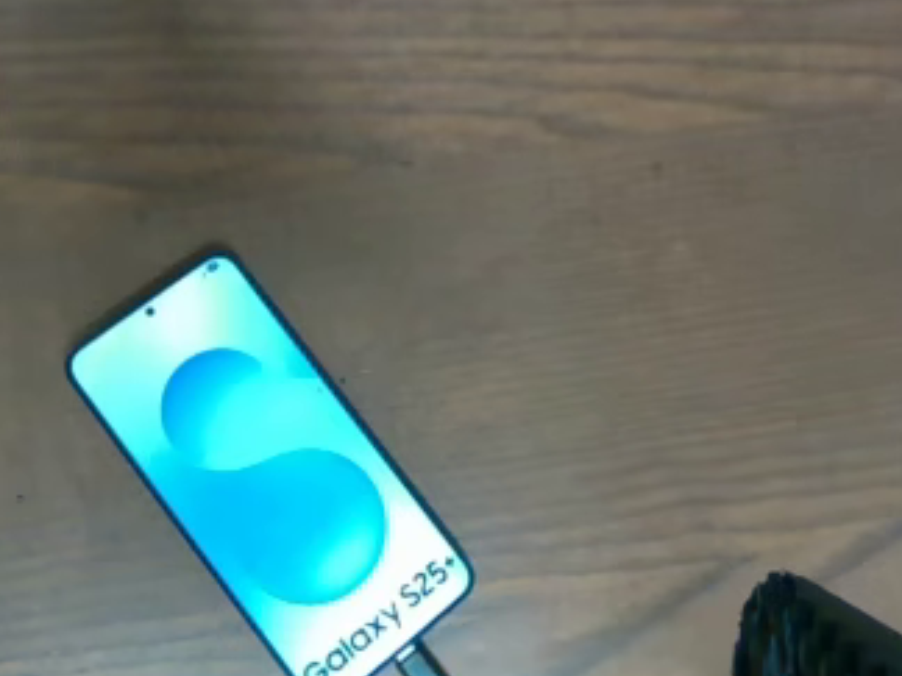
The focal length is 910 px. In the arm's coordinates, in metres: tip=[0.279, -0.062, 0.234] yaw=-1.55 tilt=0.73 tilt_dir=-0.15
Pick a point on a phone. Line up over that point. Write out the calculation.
Phone: pixel (310, 527)
Spot straight below the gripper: (254, 568)
Offset right in the image: about 0.019 m
Offset up in the image: about 0.015 m
Image right, in the arm's axes = (cos(yaw), sin(yaw)) = (cos(-1.55), sin(-1.55)) = (0.021, -1.000)
Image up, in the arm's axes = (-sin(yaw), cos(yaw)) = (1.000, 0.021)
Move = offset right * image right + offset up * image up = 0.019 * (0.021, -1.000) + 0.015 * (1.000, 0.021) = (0.015, -0.019) m
Goal = tip + move = (0.279, -0.062) + (0.015, -0.019) = (0.294, -0.081) m
Length of the move = sqrt(0.015^2 + (-0.019)^2) = 0.024 m
Lined up to begin with (within 0.02 m)? 0.024 >= 0.02, so no
